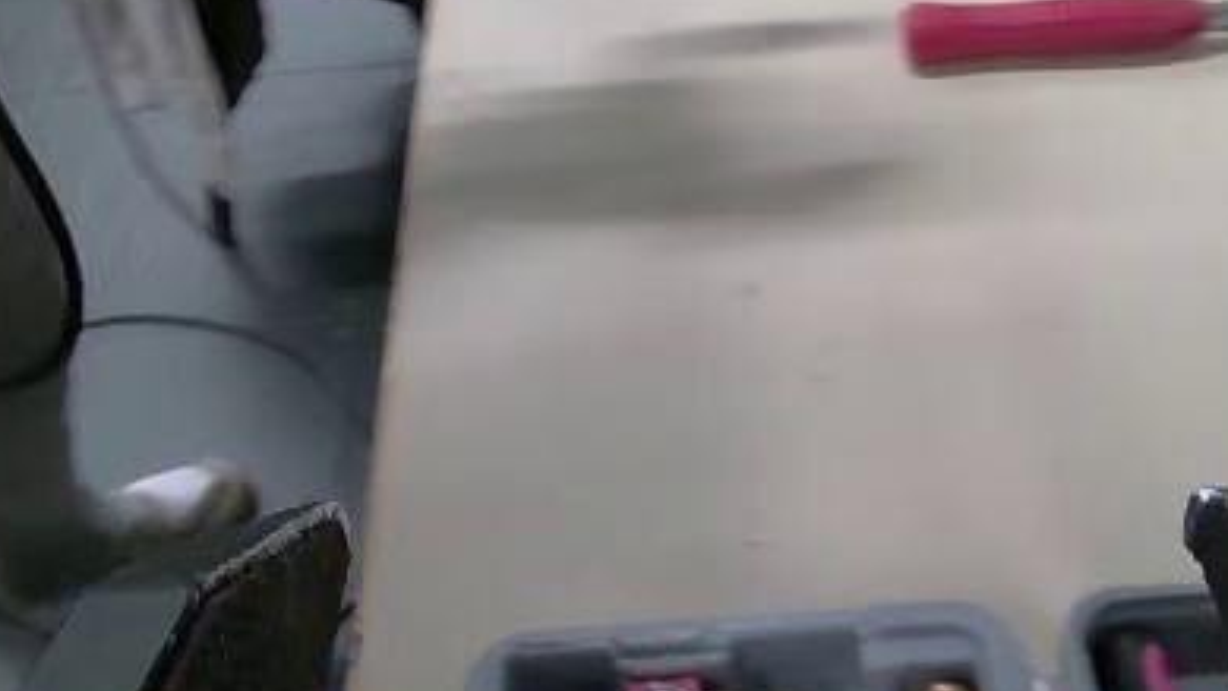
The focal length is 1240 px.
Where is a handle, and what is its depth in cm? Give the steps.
Position in the image: (951, 36)
Opposite edges: (905, 38), (1207, 23)
Apparent size = √((1207 - 905)² + (38 - 23)²) = 302 px
True size ≈ 10.2 cm
Depth = focal length × true size / apparent size = 1240 × 10.2 / 302 = 41.9 cm
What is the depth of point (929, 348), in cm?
34.9
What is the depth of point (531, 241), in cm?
39.2
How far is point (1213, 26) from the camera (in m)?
0.418
